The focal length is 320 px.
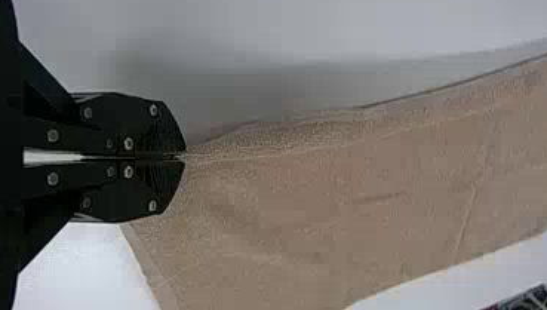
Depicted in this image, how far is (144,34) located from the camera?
20.7cm

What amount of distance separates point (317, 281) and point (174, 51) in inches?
11.53

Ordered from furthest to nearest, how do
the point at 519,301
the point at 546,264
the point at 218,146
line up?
the point at 519,301 → the point at 546,264 → the point at 218,146

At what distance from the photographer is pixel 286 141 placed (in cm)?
27.3

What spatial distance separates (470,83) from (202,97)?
0.256 metres

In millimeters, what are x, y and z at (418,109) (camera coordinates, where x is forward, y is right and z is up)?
(297, 138, 44)

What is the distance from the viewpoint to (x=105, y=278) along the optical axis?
0.948 feet

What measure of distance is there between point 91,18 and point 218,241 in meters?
0.200

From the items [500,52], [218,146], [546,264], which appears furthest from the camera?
[546,264]

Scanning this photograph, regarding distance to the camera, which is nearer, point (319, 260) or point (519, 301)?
point (319, 260)

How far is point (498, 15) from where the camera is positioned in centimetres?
27.6

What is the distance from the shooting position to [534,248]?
521mm

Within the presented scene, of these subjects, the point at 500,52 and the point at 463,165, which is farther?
the point at 463,165

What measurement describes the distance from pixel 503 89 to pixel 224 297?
0.363 m

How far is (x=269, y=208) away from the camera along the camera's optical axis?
0.305m

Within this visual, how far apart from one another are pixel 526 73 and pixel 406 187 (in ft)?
0.562

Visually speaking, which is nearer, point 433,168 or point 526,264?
point 433,168

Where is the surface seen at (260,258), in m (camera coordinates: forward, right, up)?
(0.329, -0.013, -0.106)

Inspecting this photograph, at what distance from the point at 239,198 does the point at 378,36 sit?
18.0 centimetres

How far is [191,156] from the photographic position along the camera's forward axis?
255 millimetres

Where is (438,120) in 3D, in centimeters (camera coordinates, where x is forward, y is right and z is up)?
(31.1, 16.5, 3.4)

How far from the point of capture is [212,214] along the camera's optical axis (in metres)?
0.288

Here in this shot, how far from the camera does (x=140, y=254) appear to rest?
28.7cm
